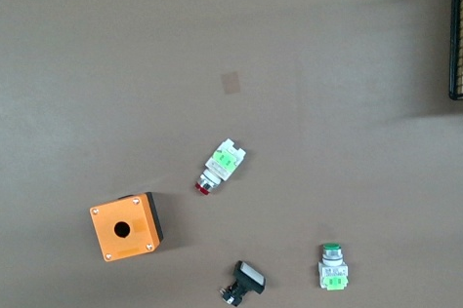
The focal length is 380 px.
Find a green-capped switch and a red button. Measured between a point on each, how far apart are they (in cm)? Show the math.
Green-capped switch: at (332, 266), depth ≈ 54.1 cm
Red button: at (219, 166), depth ≈ 52.7 cm
Gap across the image ≈ 21.5 cm
Depth gap = 54.1 - 52.7 = 1.4 cm
Distance = sqrt(gap across the image^2 + depth gap^2) = sqrt(21.5^2 + 1.4^2) = 21.5 cm
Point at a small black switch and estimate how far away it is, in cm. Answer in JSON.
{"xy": [244, 283], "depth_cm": 54.4}
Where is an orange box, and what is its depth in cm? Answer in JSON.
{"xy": [125, 227], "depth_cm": 51.4}
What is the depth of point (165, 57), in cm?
53.4
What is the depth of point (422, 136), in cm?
54.2
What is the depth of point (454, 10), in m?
0.518
